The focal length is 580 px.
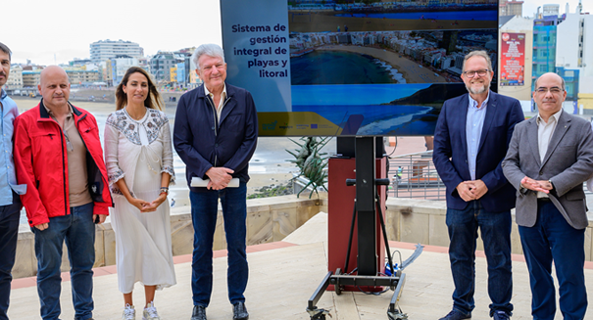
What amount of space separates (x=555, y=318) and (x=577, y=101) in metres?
64.1

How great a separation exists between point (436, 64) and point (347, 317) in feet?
5.72

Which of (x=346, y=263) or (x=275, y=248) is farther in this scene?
(x=275, y=248)

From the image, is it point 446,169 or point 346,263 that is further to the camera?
point 346,263

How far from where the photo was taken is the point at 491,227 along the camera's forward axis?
3356 millimetres

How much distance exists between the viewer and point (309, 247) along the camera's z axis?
564cm

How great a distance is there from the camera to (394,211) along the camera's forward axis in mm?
6570

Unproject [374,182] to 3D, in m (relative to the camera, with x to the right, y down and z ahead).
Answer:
(0.53, 0.15, 3.87)

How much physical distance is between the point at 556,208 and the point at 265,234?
428 centimetres

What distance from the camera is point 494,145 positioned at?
11.0 feet

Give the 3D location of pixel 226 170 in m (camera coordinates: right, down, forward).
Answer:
(-0.43, 0.07, 3.54)

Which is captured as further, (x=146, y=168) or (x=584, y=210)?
(x=146, y=168)

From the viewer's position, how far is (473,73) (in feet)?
11.1

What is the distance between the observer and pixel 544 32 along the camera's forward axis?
6978 cm

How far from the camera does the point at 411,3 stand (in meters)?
3.71

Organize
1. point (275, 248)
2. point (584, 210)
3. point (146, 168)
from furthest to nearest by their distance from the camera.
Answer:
point (275, 248), point (146, 168), point (584, 210)

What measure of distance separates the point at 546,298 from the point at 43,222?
2810 millimetres

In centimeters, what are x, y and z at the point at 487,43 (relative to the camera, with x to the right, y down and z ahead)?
(121, -74, 364)

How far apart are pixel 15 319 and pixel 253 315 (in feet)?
5.07

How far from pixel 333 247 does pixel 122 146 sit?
1725mm

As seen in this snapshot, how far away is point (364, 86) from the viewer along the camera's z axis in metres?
3.81

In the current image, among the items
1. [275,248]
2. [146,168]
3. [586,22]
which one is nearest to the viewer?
[146,168]

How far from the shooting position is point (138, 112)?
11.7 ft
